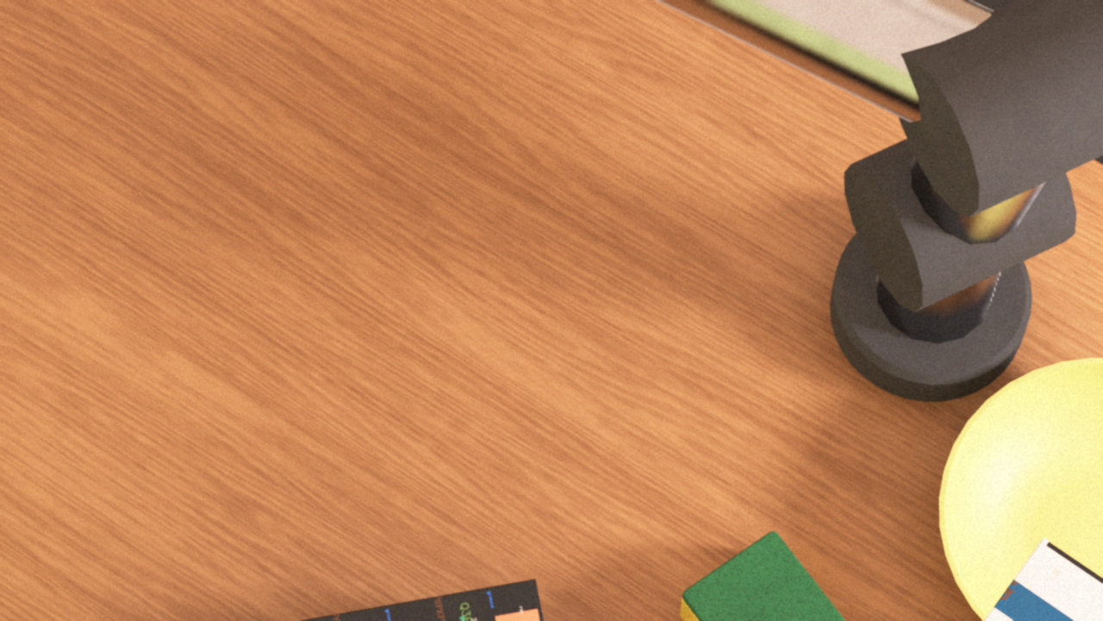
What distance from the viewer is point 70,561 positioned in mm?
1779

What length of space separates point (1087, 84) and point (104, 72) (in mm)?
656

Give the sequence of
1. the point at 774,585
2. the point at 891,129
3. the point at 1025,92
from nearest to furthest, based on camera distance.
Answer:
the point at 1025,92 < the point at 774,585 < the point at 891,129

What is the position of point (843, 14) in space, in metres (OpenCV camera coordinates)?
(0.143, -0.145, 1.545)

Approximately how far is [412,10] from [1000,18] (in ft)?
1.62

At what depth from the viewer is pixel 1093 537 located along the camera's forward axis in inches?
70.18

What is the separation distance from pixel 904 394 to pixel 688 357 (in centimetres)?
12.6

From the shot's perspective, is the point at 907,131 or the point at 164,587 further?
the point at 164,587

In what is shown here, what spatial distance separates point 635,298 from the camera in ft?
6.05

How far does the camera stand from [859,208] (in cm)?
170.8

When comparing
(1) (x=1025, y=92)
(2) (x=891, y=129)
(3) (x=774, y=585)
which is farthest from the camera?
(2) (x=891, y=129)

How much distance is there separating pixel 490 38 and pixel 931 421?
356 mm

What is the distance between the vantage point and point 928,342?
70.68 inches

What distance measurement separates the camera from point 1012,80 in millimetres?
1504

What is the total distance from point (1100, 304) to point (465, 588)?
0.41 metres

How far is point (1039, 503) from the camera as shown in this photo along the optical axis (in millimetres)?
1790

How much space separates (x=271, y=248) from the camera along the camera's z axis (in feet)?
6.08

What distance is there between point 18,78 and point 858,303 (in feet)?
1.72

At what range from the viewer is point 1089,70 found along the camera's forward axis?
1510 millimetres

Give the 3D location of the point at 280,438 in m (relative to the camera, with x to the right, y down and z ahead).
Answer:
(-0.156, 0.073, 1.808)

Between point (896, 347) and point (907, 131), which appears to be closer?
point (907, 131)

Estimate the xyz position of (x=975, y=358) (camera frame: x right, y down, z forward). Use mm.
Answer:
(241, 27, 1792)

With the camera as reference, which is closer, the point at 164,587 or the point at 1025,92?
the point at 1025,92
